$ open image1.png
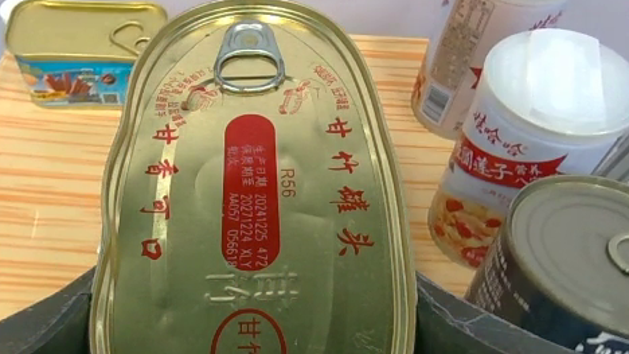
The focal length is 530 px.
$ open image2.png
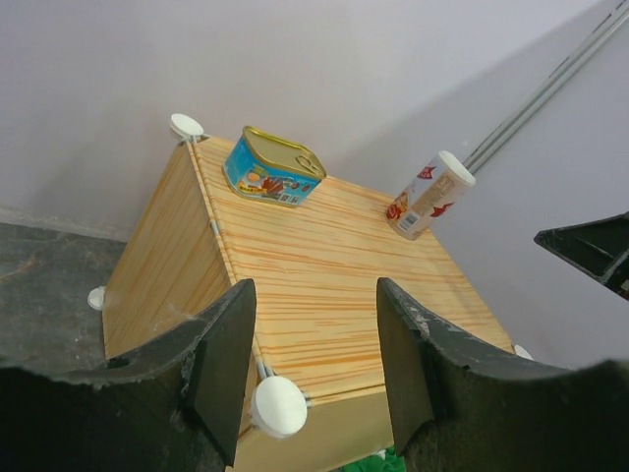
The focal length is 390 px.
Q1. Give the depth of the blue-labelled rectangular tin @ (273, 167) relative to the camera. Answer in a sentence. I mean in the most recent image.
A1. The blue-labelled rectangular tin @ (273, 167) appears at a camera distance of 36.3 cm.

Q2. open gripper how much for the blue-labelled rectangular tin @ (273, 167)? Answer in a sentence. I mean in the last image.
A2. Measured across, the blue-labelled rectangular tin @ (273, 167) comes to 9.5 cm.

